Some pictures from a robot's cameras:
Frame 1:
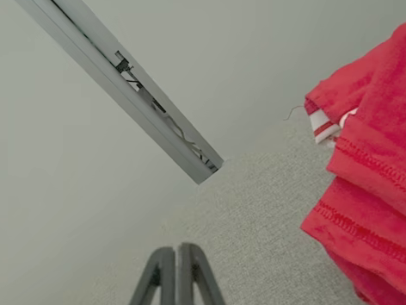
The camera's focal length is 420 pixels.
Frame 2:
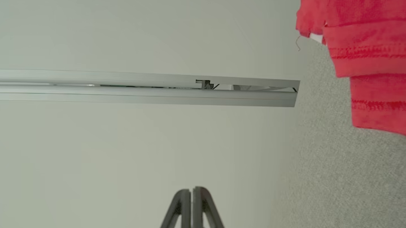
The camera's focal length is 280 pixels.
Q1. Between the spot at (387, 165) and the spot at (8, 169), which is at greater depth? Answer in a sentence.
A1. It would be the spot at (8, 169).

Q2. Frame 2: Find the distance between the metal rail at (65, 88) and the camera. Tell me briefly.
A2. About 27.9 inches.

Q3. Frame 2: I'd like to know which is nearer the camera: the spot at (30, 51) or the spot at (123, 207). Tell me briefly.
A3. The spot at (30, 51), it seems.

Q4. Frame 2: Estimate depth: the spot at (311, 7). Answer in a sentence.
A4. The depth is 8.6 inches.

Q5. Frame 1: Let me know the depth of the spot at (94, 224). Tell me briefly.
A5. Maybe 31.0 inches.

